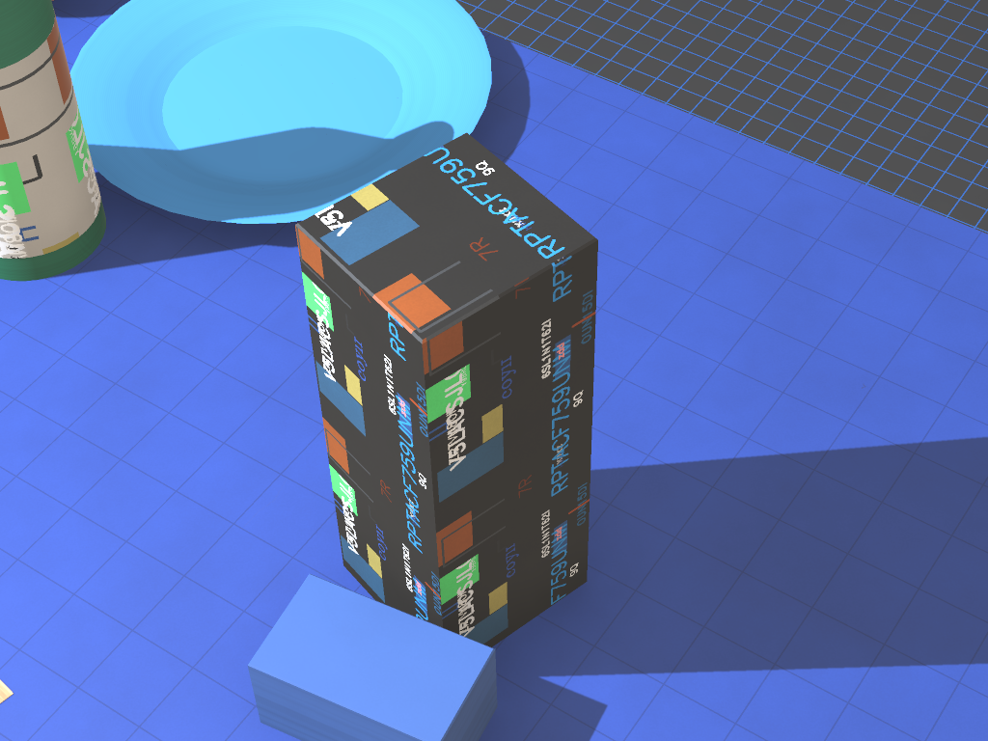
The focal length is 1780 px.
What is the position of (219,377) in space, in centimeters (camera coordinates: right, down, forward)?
(-12.2, 0.3, 79.2)

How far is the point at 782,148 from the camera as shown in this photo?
179.6cm

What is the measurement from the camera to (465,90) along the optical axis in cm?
89.7

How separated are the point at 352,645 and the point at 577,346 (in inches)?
5.61

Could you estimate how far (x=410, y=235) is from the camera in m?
0.57

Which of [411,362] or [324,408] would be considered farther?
[324,408]

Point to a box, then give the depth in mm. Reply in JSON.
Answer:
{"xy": [455, 388], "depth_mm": 569}

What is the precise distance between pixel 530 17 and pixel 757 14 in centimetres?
24.9

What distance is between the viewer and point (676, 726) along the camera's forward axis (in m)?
0.67

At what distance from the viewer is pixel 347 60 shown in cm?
93.4

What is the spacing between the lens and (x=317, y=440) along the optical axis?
767 mm

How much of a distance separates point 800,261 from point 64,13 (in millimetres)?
428

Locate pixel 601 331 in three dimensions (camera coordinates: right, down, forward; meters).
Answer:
(0.049, -0.018, 0.806)

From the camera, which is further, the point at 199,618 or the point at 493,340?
the point at 199,618

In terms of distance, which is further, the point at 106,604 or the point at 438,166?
the point at 106,604

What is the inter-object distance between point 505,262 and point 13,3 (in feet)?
0.95

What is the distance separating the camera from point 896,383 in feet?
2.57

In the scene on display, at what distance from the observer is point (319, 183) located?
86.4 cm
